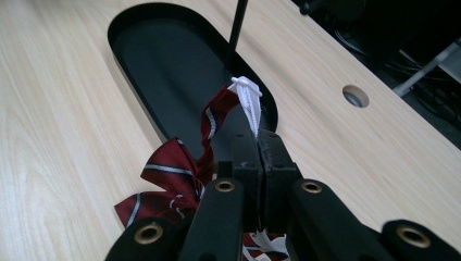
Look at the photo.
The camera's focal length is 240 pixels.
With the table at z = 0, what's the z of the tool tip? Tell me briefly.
The fingertips are 16.8 cm off the table.
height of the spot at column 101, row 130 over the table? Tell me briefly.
Relative to the table, the height of the spot at column 101, row 130 is 0.0 cm.
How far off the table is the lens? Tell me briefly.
The lens's height over the table is 26.3 cm.
